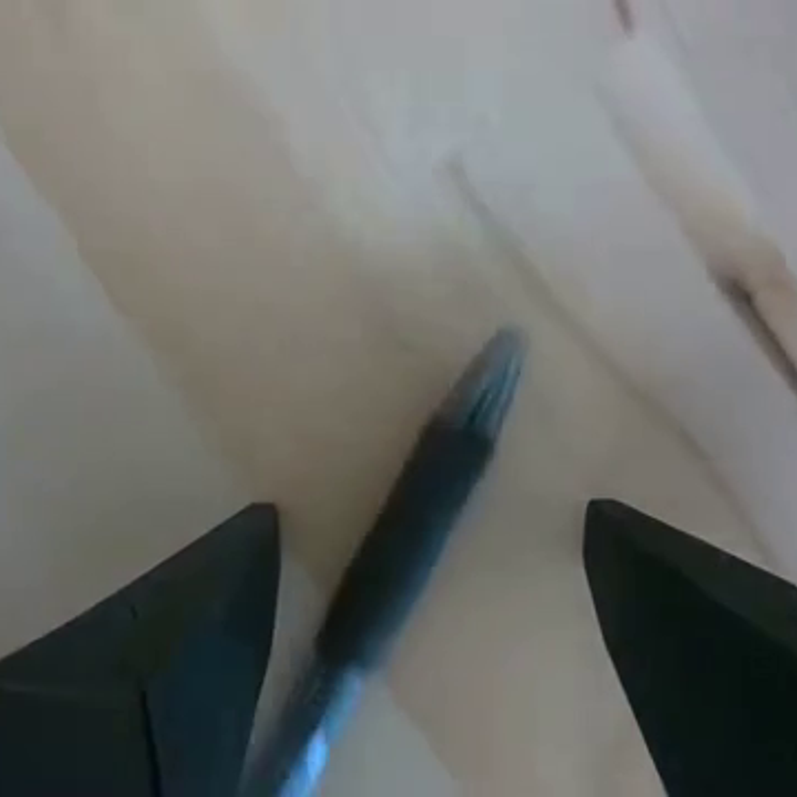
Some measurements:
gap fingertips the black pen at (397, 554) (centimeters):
0.7
